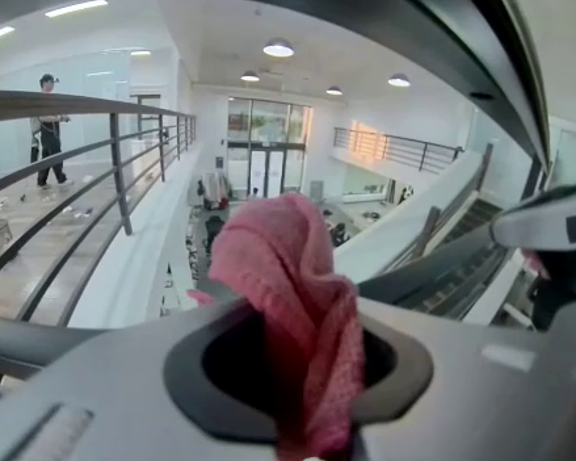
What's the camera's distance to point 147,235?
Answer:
around 122.6 centimetres
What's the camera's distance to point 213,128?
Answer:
around 622.7 centimetres
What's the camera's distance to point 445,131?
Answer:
around 394.0 centimetres
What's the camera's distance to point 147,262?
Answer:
around 102.4 centimetres
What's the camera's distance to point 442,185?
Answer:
around 276.6 centimetres
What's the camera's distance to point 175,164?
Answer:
around 294.0 centimetres
